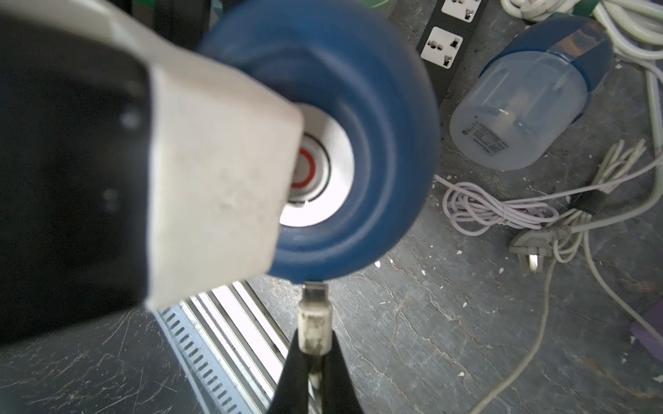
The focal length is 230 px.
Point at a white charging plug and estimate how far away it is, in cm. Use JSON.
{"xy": [315, 319], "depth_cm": 7.4}
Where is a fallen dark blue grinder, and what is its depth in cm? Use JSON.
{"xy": [537, 100], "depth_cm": 18.9}
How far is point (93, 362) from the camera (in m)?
0.337
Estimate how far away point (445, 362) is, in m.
0.285
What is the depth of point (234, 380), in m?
0.311
